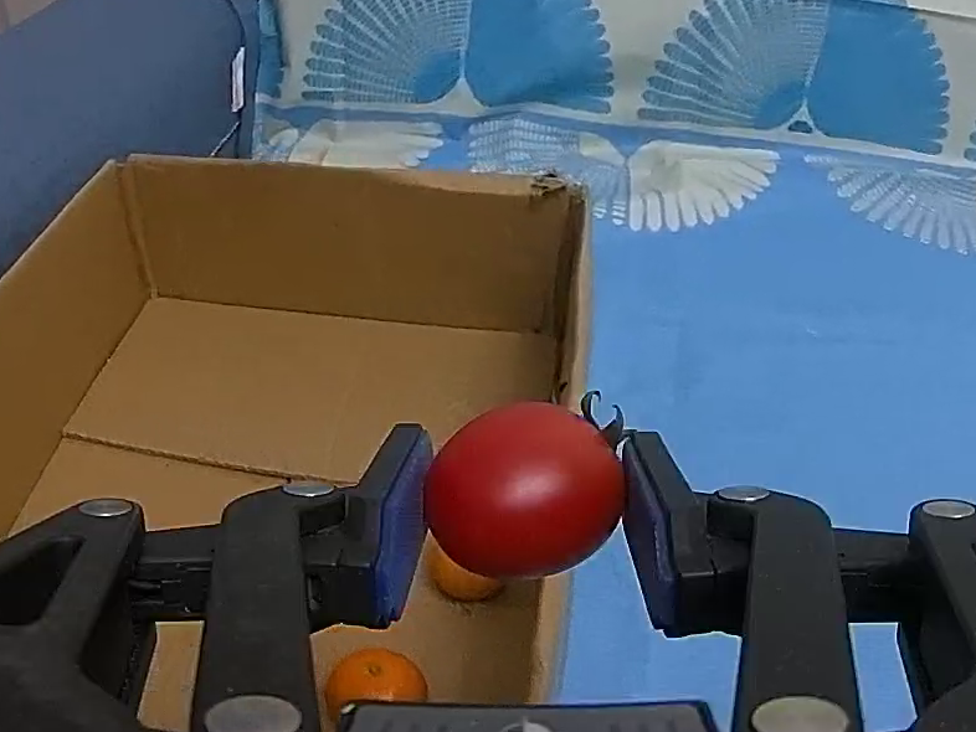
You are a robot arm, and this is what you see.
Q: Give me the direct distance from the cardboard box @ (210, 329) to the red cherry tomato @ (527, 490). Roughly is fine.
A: 465 mm
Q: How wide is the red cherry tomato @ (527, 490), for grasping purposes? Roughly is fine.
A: 28 mm
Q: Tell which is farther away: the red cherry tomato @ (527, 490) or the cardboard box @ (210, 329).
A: The cardboard box
